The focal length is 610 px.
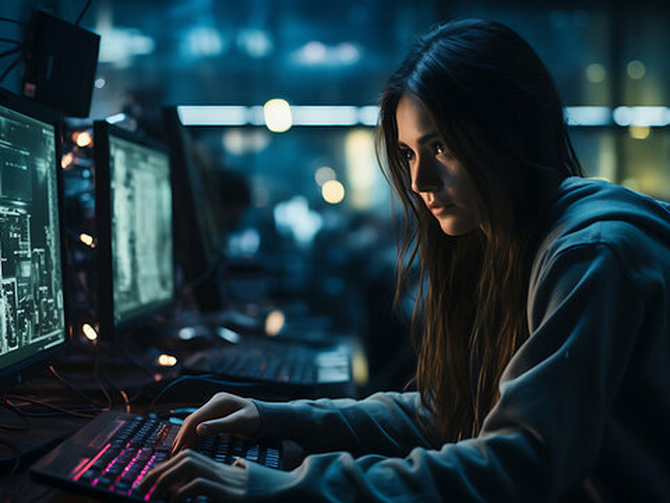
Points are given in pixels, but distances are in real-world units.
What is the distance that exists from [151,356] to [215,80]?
405cm

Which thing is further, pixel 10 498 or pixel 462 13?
pixel 462 13

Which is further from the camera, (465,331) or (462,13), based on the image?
(462,13)

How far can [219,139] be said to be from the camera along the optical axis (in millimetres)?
4973

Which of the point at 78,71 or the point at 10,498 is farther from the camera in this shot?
the point at 78,71

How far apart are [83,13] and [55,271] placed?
643 mm

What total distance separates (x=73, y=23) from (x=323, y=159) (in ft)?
16.7

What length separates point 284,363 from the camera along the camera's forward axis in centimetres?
127

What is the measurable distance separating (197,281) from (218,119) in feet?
11.3

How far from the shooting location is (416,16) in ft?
16.7

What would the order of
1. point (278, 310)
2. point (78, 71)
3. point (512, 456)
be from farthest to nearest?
point (278, 310) > point (78, 71) > point (512, 456)

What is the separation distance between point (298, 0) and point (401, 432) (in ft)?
16.1

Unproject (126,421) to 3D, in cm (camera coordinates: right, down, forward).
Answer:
(-28, 22, 81)

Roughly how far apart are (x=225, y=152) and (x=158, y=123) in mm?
3623

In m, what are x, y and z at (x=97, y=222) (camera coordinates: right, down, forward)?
(-0.42, -0.05, 1.07)

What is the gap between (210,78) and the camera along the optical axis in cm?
499

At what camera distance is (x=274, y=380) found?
108 cm

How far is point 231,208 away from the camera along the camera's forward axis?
3.14 meters

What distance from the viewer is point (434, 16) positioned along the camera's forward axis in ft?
16.1

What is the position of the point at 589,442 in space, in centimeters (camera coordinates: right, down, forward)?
(26, 20, 62)

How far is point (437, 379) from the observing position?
100 cm

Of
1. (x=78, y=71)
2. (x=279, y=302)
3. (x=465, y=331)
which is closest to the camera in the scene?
(x=465, y=331)

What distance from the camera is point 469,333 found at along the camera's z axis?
1.05m
